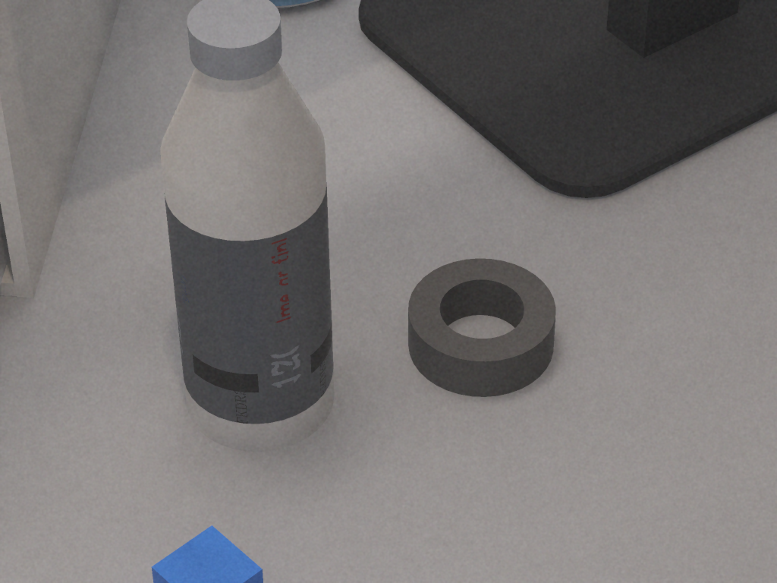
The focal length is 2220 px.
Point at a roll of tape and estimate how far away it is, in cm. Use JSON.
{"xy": [475, 356], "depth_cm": 82.0}
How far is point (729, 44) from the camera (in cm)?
97.0
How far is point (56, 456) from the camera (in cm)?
81.2
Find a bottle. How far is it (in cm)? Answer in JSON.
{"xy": [248, 235], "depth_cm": 73.9}
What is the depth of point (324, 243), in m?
0.768
